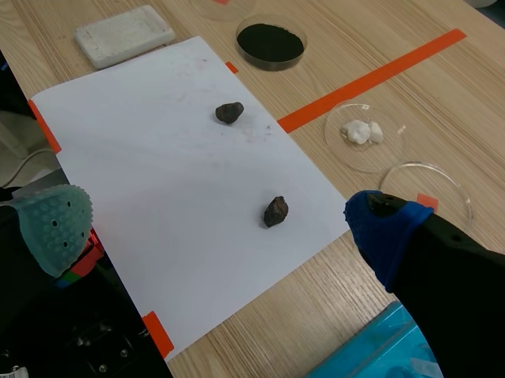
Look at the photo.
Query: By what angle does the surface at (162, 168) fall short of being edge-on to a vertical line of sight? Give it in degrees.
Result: ~89°.
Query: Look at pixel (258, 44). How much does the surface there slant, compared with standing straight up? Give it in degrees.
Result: ~88°.
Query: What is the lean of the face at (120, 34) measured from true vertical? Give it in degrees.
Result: ~88°.
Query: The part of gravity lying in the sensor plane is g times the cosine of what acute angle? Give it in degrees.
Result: ~63°.
